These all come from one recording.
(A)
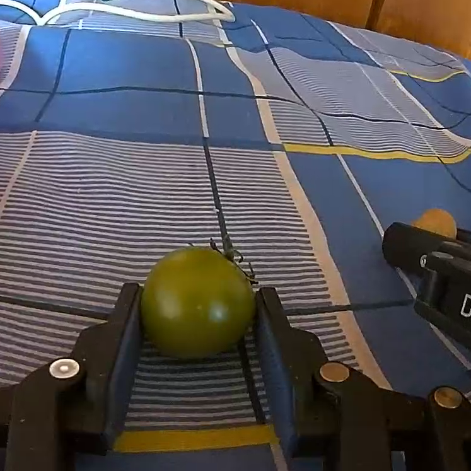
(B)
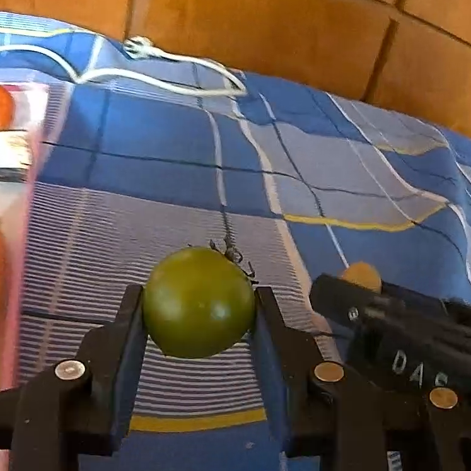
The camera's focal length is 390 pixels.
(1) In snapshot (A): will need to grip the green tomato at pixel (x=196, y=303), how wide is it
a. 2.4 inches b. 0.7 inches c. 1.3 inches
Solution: c
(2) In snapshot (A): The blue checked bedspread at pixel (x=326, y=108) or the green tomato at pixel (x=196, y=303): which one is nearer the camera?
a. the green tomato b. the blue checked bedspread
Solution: a
